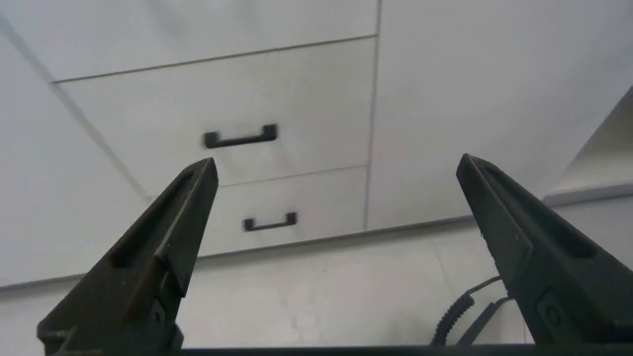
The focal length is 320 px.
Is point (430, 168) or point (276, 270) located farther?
point (276, 270)

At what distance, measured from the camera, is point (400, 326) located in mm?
706

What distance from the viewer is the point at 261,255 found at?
824mm

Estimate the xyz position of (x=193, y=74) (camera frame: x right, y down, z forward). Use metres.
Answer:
(-0.144, -0.129, 0.385)

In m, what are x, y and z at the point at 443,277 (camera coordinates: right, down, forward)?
(0.299, 0.219, 0.757)

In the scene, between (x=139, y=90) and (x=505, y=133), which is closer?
(x=139, y=90)

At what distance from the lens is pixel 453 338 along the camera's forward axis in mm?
678

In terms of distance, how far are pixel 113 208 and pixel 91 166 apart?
10.2 centimetres

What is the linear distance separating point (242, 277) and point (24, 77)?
0.575m

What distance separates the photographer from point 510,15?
387 mm

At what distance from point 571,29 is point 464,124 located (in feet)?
0.563

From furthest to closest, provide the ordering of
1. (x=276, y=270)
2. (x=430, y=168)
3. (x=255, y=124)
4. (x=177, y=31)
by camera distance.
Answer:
(x=276, y=270) → (x=430, y=168) → (x=255, y=124) → (x=177, y=31)

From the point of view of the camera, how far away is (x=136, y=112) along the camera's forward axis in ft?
1.356

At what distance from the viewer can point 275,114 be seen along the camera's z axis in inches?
17.62

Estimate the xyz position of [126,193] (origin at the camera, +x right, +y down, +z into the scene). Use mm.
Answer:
(-304, 16, 523)

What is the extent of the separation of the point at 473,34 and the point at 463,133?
0.588ft

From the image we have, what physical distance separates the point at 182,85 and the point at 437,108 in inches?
13.90

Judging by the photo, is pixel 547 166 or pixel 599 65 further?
pixel 547 166

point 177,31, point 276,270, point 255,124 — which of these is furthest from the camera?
point 276,270

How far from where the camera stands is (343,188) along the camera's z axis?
23.65 inches

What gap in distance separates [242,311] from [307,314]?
0.488 ft

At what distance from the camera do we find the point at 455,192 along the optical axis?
26.28 inches

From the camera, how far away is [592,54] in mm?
451
